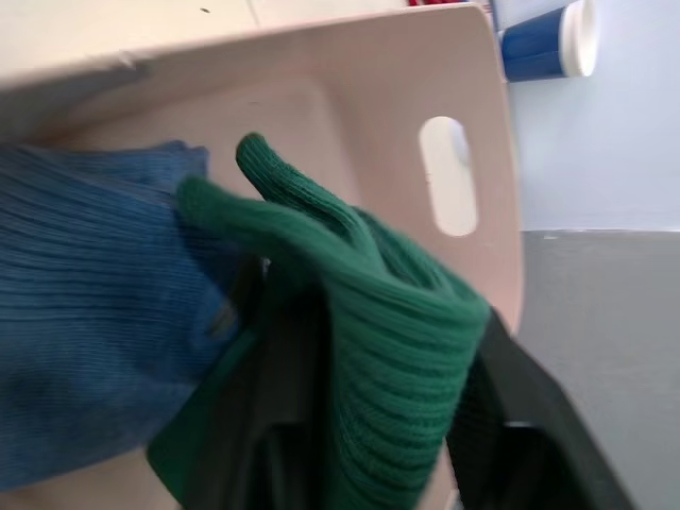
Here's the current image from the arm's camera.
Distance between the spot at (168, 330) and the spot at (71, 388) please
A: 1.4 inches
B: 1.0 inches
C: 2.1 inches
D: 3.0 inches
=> B
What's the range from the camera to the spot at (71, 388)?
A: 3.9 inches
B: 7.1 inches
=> A
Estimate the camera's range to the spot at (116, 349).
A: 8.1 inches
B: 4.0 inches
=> B
